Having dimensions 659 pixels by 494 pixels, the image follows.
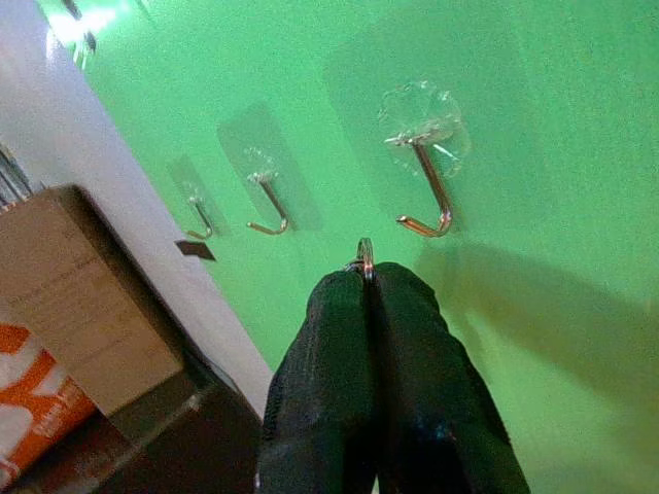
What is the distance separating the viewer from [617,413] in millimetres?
101

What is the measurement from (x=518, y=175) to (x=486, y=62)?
24 mm

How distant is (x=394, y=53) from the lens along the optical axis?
0.093 metres

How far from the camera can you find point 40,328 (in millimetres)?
686

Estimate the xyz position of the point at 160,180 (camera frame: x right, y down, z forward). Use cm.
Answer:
(-12.1, -4.4, 29.6)

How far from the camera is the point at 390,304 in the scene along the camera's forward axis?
80 mm

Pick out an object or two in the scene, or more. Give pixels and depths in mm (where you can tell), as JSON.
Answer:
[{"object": "hook", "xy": [434, 180], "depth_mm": 103}, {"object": "metal key ring", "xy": [366, 252]}]

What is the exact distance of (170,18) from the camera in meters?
0.159

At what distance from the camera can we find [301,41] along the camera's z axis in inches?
4.40

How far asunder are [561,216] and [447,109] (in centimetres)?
3.3

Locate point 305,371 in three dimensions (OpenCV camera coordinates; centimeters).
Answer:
(-0.4, 2.0, 6.5)

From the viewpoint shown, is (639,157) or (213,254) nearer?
(639,157)

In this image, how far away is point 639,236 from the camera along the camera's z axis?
7.7 centimetres

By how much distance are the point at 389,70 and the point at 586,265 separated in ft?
0.198

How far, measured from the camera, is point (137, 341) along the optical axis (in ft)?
2.354

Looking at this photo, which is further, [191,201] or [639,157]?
[191,201]

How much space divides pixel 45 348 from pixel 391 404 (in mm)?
809

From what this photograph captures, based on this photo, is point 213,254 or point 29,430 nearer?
point 213,254
